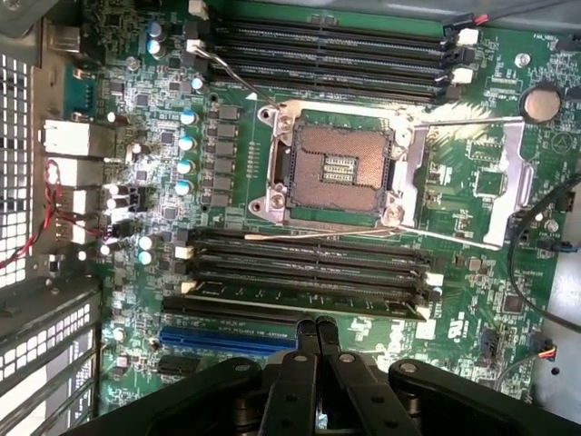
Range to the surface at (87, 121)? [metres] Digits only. 0.197
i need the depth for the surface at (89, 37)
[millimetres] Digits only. 196
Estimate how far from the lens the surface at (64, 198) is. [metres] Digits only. 0.206
